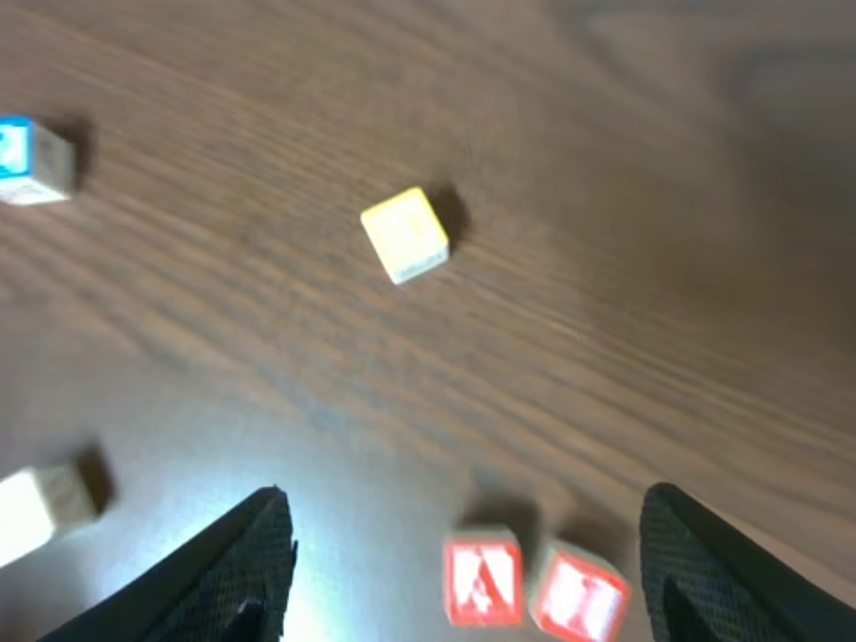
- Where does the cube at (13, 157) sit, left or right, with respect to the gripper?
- left
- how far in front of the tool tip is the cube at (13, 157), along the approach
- 7.5 inches
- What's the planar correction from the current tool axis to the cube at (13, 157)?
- left 7.9 inches, then up 1.2 inches
